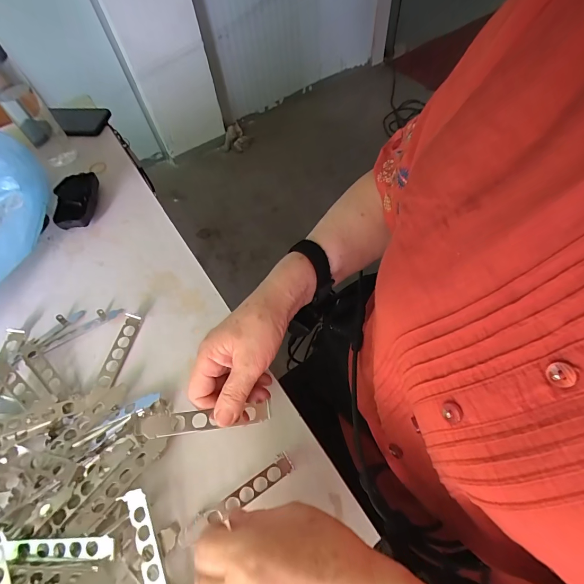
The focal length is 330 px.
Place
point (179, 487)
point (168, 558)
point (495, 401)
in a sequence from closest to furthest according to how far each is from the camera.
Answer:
point (495, 401) < point (168, 558) < point (179, 487)

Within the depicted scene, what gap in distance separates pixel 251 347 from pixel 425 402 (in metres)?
0.146

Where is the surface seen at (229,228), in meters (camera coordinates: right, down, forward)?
(-0.268, -0.275, 1.415)

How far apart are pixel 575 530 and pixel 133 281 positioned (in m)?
0.485

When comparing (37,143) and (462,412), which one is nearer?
(462,412)

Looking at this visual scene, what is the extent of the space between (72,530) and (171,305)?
243 mm

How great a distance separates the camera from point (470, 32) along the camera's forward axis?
192.0 centimetres

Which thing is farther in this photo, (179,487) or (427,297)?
(179,487)

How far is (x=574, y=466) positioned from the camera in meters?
0.156

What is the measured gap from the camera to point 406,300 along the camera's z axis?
226 mm

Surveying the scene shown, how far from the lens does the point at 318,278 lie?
0.346m

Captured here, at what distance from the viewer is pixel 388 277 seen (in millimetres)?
245

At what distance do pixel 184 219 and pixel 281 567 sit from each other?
1369 millimetres

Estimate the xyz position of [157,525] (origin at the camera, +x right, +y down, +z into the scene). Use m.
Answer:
(-0.127, 0.220, 0.310)

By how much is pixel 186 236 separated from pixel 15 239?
981 mm

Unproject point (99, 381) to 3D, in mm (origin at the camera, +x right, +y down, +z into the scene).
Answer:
(-223, 104, 382)

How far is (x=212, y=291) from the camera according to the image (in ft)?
1.434

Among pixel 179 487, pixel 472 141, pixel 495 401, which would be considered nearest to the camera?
pixel 495 401

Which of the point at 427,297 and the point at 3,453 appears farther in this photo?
the point at 3,453

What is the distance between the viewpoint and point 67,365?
1.298ft

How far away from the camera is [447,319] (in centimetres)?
20.5

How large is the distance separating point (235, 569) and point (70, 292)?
0.405 metres

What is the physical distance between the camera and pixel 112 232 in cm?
50.8
